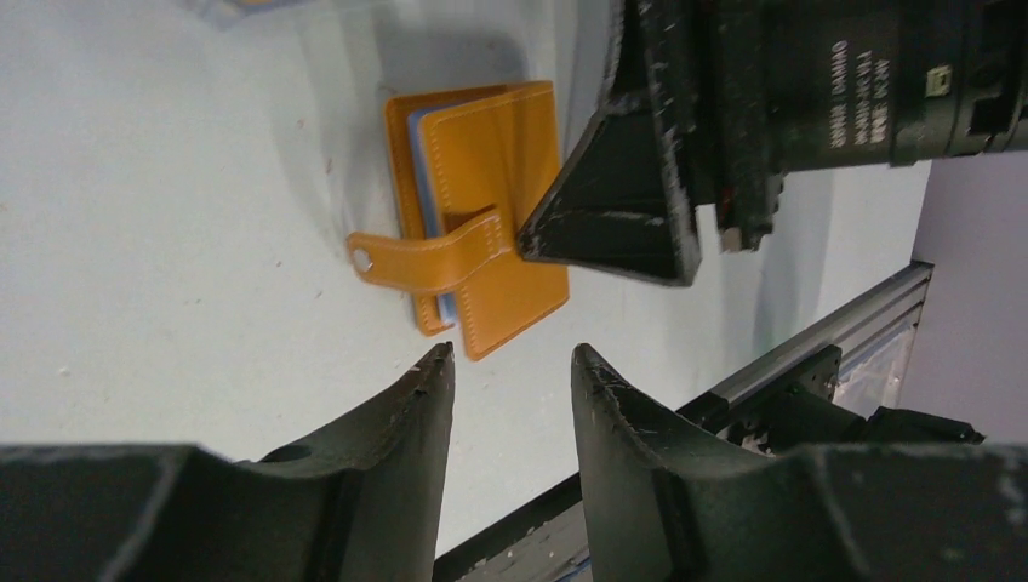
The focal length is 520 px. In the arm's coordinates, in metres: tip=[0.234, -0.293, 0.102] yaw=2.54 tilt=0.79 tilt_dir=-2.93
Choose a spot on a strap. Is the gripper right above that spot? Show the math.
Strap: pixel (422, 267)
Going straight down, the gripper lands at: (424, 302)
Offset right in the image ≈ -0.001 m
Offset up in the image ≈ 0.014 m
Image right, in the arm's axes = (cos(yaw), sin(yaw)) = (cos(2.54), sin(2.54)) = (-0.824, 0.566)
Image up, in the arm's axes = (-sin(yaw), cos(yaw)) = (-0.566, -0.824)
Move = offset right * image right + offset up * image up = -0.001 * (-0.824, 0.566) + 0.014 * (-0.566, -0.824) = (-0.007, -0.012) m
Goal = tip + move = (0.234, -0.293) + (-0.007, -0.012) = (0.227, -0.305) m
Length of the move = sqrt((-0.007)^2 + (-0.012)^2) = 0.014 m
Lined up (within 0.02 m)? 0.014 < 0.02, so yes
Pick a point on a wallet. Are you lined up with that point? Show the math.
Wallet: pixel (473, 136)
Going straight down, the gripper lands at: (424, 302)
Offset right in the image ≈ 0.032 m
Offset up in the image ≈ 0.058 m
Image right, in the arm's axes = (cos(yaw), sin(yaw)) = (cos(2.54), sin(2.54)) = (-0.824, 0.566)
Image up, in the arm's axes = (-sin(yaw), cos(yaw)) = (-0.566, -0.824)
Move = offset right * image right + offset up * image up = 0.032 * (-0.824, 0.566) + 0.058 * (-0.566, -0.824) = (-0.059, -0.030) m
Goal = tip + move = (0.234, -0.293) + (-0.059, -0.030) = (0.175, -0.323) m
Length of the move = sqrt((-0.059)^2 + (-0.030)^2) = 0.066 m
Lined up (within 0.02 m)? 0.066 >= 0.02, so no
